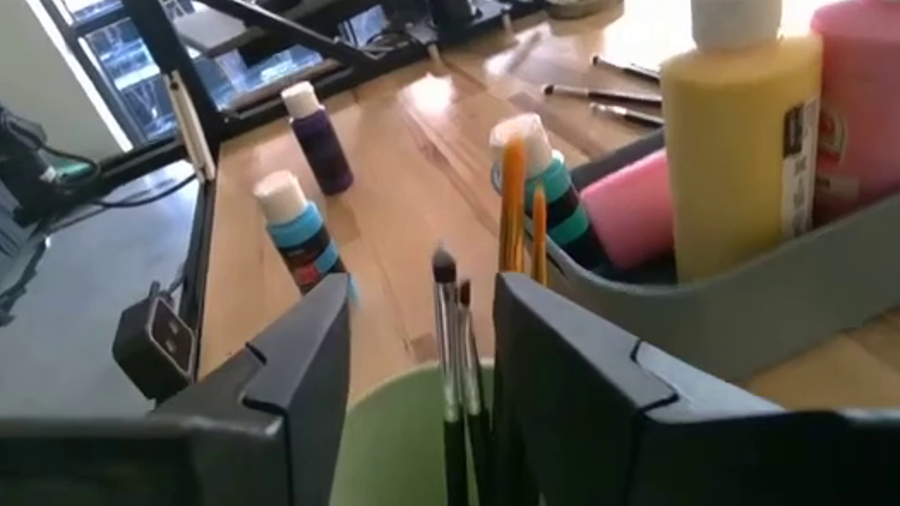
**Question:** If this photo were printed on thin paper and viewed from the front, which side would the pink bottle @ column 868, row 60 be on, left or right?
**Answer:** right

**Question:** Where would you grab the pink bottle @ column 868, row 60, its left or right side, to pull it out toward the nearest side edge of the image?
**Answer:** right

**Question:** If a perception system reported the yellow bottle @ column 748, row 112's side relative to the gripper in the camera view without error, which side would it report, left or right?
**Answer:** right

